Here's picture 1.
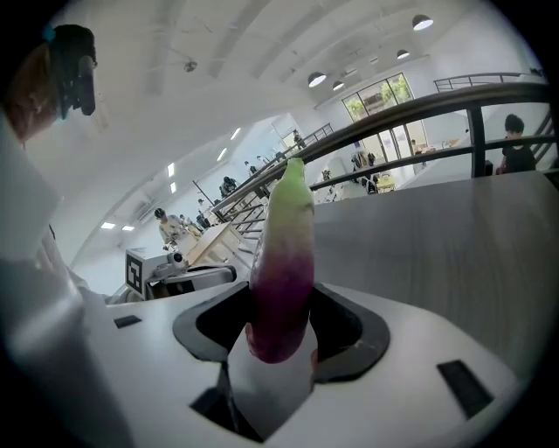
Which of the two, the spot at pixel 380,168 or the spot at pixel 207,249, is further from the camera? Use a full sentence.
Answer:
Between the spot at pixel 380,168 and the spot at pixel 207,249, the object deeper in the scene is the spot at pixel 207,249.
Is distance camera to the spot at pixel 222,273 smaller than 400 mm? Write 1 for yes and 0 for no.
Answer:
1
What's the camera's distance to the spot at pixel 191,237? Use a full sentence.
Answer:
From where the picture was taken, the spot at pixel 191,237 is about 2266 mm away.
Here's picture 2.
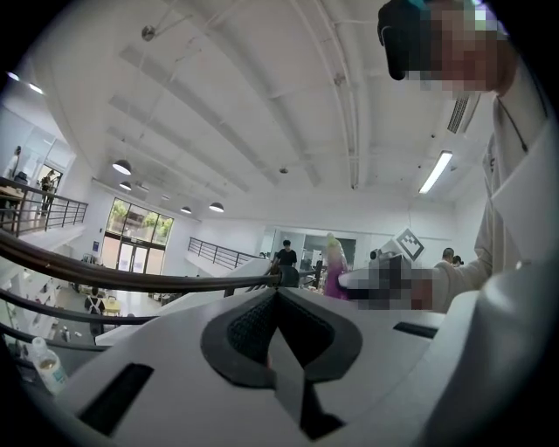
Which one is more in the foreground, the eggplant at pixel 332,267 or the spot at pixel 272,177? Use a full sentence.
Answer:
Comparing how far the eggplant at pixel 332,267 and the spot at pixel 272,177 are from the camera, the nearer is the eggplant at pixel 332,267.
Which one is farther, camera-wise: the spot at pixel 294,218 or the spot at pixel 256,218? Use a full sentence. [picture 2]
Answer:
Between the spot at pixel 256,218 and the spot at pixel 294,218, the one that lies farther from the camera is the spot at pixel 256,218.
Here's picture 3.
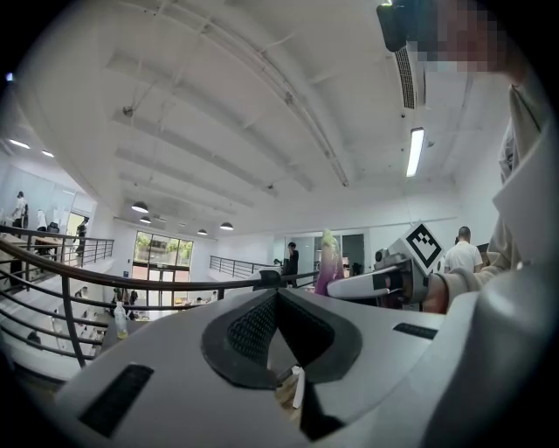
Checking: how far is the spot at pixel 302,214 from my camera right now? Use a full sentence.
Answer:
Along the camera's viewing axis, the spot at pixel 302,214 is 4531 mm out.
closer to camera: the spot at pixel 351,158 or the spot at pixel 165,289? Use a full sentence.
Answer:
Of the spot at pixel 165,289 and the spot at pixel 351,158, the one nearer the lens is the spot at pixel 165,289.
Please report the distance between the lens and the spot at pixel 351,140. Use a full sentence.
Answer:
The range from the camera to the spot at pixel 351,140 is 2250 mm.
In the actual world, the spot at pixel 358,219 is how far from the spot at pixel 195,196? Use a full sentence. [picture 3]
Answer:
The vector from the spot at pixel 358,219 to the spot at pixel 195,196 has a length of 6342 mm.
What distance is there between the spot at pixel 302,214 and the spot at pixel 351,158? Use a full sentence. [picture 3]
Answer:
Measured in 3D, the distance from the spot at pixel 302,214 to the spot at pixel 351,158 is 2345 mm.
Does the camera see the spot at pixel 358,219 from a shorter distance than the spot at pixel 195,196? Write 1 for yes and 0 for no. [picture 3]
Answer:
1
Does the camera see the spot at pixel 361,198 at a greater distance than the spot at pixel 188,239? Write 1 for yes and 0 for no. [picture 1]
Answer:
0
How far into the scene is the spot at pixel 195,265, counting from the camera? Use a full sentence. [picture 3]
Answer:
In camera coordinates, the spot at pixel 195,265 has a depth of 7059 mm.
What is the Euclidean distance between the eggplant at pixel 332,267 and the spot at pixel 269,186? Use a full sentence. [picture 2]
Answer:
Measured point to point, the eggplant at pixel 332,267 and the spot at pixel 269,186 are 5035 mm apart.
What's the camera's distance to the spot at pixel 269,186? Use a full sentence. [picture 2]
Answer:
The spot at pixel 269,186 lies at roughly 5030 mm from the camera.
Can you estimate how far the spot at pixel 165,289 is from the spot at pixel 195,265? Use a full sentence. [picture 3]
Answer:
As the crow flies, the spot at pixel 195,265 to the spot at pixel 165,289 is 7666 mm.
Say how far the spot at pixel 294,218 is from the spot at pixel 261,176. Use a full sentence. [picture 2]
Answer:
Going straight from the spot at pixel 294,218 to the spot at pixel 261,176 covers 1888 mm.
